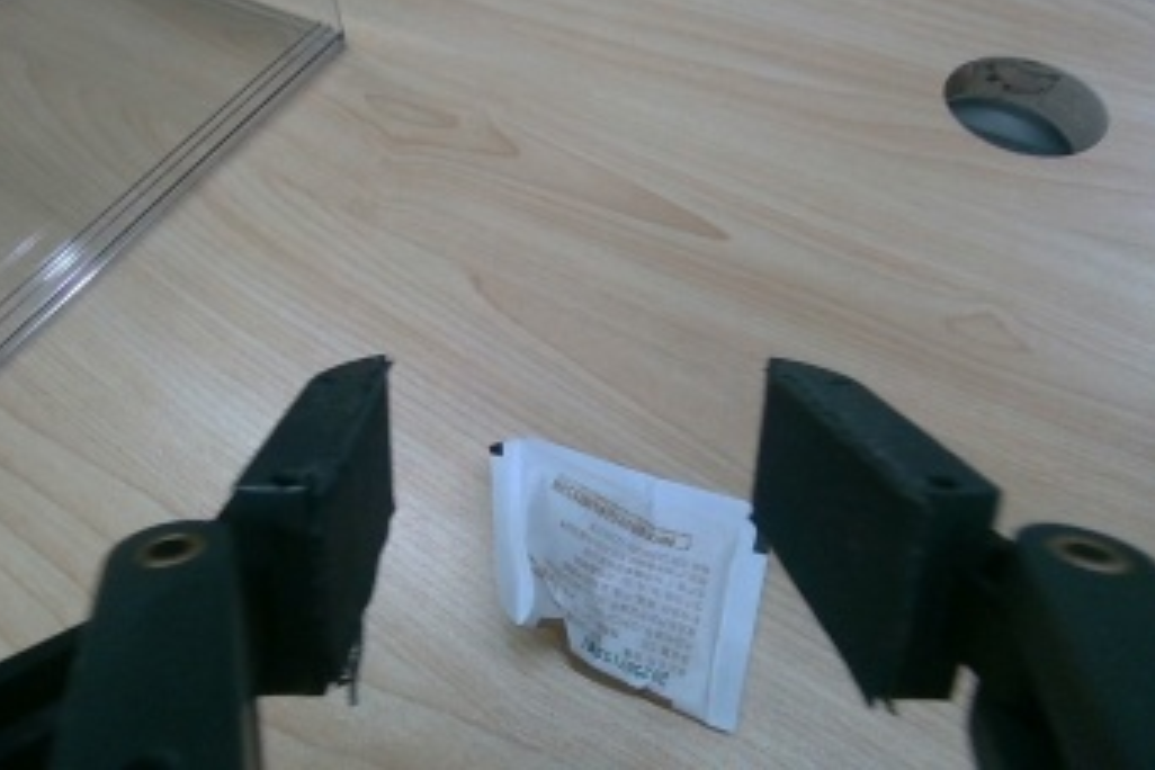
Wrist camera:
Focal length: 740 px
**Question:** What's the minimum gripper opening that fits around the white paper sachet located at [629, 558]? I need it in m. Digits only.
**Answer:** 0.059

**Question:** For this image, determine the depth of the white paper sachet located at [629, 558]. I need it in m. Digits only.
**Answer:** 0.164

